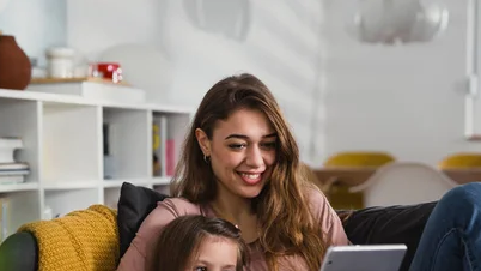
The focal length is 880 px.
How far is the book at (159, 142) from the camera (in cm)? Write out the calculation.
Edges: (159, 114), (159, 176)
Actual size ≈ 28.5 cm
Size in the image = 176 − 114 = 62 px
Distance from the camera = focal length × actual size / size in the image = 880 × 28.5 / 62 = 404.5 cm
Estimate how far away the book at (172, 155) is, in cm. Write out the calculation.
Edges: (171, 138), (171, 176)
Actual size ≈ 17.8 cm
Size in the image = 176 − 138 = 38 px
Distance from the camera = focal length × actual size / size in the image = 880 × 17.8 / 38 = 412.2 cm
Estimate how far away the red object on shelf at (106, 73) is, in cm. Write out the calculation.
Edges: (90, 72), (122, 72)
Actual size ≈ 14.2 cm
Size in the image = 122 − 90 = 32 px
Distance from the camera = focal length × actual size / size in the image = 880 × 14.2 / 32 = 390.5 cm
